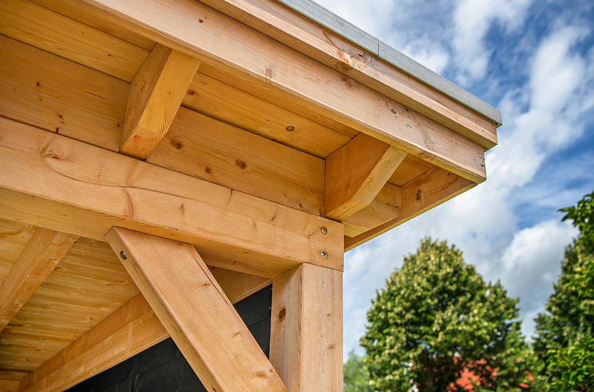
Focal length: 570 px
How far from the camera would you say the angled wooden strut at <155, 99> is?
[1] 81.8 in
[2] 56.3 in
2
